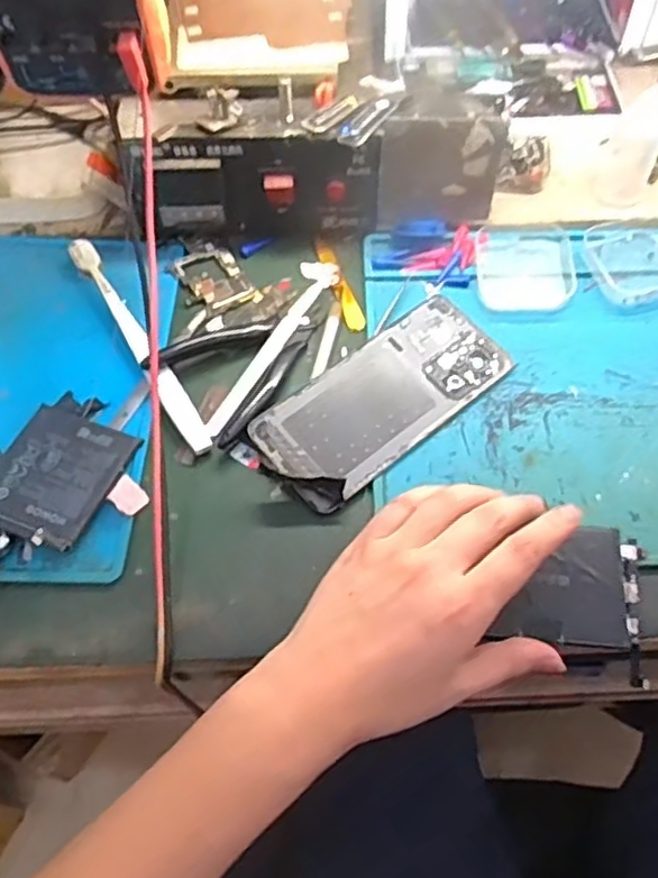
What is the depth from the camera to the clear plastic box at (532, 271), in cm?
49.1
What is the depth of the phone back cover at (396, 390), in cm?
43.8
